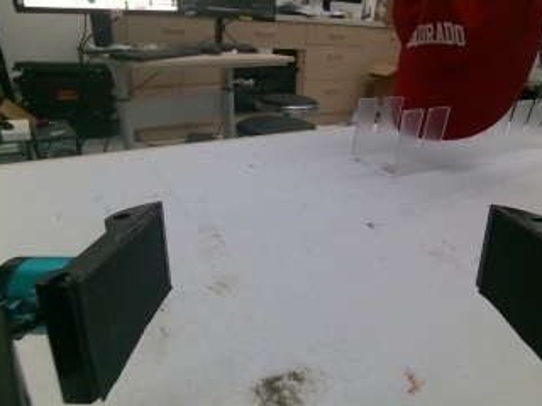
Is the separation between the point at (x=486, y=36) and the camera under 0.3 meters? no
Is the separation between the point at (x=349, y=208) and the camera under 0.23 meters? no
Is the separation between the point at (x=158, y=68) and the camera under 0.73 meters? no
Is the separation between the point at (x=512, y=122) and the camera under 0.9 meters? yes
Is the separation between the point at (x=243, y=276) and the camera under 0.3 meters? yes
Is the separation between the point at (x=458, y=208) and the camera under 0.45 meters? yes
